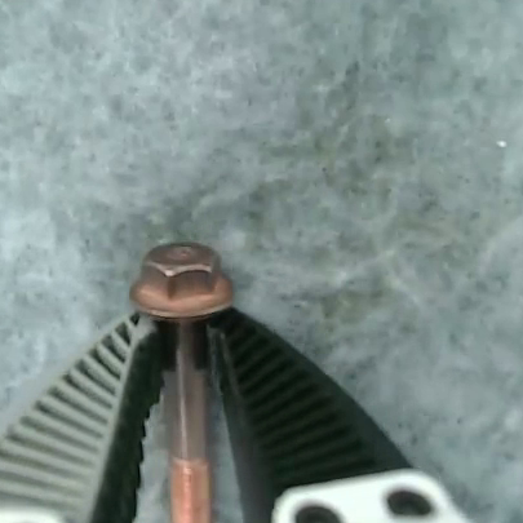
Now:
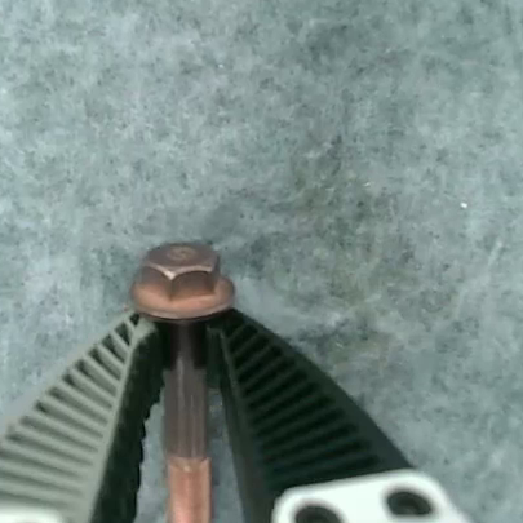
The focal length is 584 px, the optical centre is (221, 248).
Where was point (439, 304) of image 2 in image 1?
[464, 257]
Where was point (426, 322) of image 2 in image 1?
[447, 278]
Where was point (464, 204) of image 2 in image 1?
[502, 143]
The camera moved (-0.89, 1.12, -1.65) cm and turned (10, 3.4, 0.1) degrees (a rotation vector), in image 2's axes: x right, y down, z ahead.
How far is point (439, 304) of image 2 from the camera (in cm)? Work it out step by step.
In image 1: (464, 257)
Lens distortion: small
Corrected for the turn = (464, 257) rotated by (-10, -3.4, -0.1) degrees = (428, 359)
Parallax in y = 359 - 304 = 55 px
Pixels from centre = 359 - 248 = 111 px
Depth = (focal length * move down - pixels from centre * move ahead) / parallax = (584 * 1.12 - 111 * (-1.65)) / 55 = (654.08 - (-183.15)) / 55 = 837.23 / 55 = 15.2 cm
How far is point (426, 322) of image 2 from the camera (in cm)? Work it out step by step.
In image 1: (447, 278)
Lens distortion: small
Corrected for the turn = (447, 278) rotated by (-10, -3.4, -0.1) degrees = (413, 380)
Parallax in y = 380 - 322 = 58 px
Pixels from centre = 380 - 248 = 132 px
Depth = (focal length * move down - pixels from centre * move ahead) / parallax = (584 * 1.12 - 132 * (-1.65)) / 58 = (654.08 - (-217.8)) / 58 = 871.88 / 58 = 15.0 cm
